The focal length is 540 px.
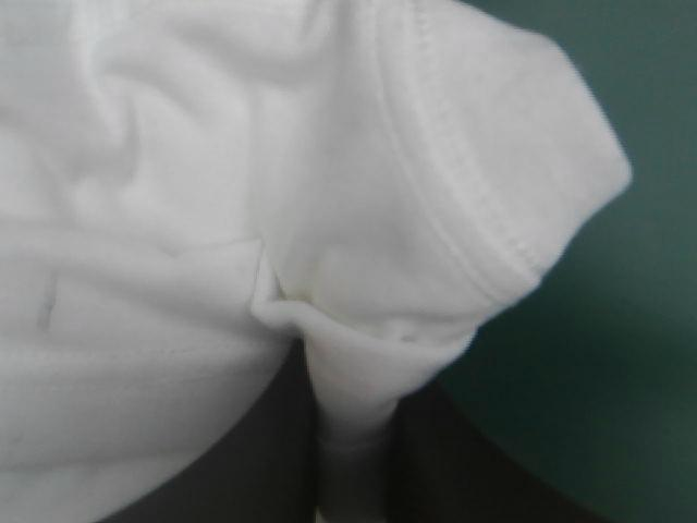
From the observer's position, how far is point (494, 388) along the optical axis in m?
0.120

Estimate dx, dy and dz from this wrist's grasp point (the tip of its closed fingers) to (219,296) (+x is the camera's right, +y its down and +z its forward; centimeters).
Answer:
(-3.0, -1.8, 0.0)

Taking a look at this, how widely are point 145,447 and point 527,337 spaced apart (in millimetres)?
94

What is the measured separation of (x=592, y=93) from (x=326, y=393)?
0.249 feet

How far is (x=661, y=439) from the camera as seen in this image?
0.113 m

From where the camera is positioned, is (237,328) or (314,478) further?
(237,328)

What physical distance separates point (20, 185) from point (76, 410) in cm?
5.7

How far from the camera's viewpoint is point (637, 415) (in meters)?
0.114

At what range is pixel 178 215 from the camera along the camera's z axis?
0.129 metres

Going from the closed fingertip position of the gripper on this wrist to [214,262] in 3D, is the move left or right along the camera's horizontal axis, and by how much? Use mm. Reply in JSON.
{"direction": "left", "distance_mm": 32}

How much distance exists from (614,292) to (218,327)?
85 mm

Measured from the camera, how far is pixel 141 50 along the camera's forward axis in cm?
13.3

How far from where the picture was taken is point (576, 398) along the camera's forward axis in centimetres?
11.6

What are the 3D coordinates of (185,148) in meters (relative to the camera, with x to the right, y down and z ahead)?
(-0.039, -0.021, 0.130)

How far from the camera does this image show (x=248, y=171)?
0.125 metres

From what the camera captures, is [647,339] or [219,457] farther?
[647,339]

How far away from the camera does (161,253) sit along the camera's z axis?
12.8cm

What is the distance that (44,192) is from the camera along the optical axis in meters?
0.135

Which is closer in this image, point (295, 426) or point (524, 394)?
point (295, 426)

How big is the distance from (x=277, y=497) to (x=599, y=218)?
81 millimetres

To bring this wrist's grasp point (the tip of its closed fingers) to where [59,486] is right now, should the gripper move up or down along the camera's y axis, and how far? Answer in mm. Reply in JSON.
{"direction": "down", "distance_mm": 30}

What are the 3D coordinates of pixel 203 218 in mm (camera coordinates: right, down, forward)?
(-34, -4, 128)

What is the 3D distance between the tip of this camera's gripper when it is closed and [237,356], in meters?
0.027

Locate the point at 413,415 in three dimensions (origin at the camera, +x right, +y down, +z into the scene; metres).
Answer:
(0.011, 0.029, 0.087)
